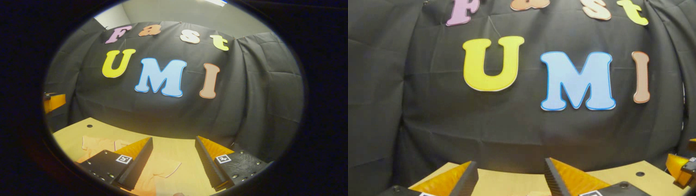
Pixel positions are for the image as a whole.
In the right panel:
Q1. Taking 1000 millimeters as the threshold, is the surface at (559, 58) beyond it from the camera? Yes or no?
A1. No

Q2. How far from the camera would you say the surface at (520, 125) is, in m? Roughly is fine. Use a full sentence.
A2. The depth of the surface at (520, 125) is 0.68 meters.

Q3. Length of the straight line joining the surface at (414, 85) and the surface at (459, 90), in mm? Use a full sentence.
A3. The distance of the surface at (414, 85) from the surface at (459, 90) is about 362 millimeters.

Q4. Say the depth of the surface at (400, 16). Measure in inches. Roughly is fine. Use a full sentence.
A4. The surface at (400, 16) appears at a camera distance of 24 inches.

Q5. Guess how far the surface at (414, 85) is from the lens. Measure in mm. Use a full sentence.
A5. From the lens, the surface at (414, 85) is about 760 millimeters away.

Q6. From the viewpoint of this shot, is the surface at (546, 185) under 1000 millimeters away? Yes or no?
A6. Yes

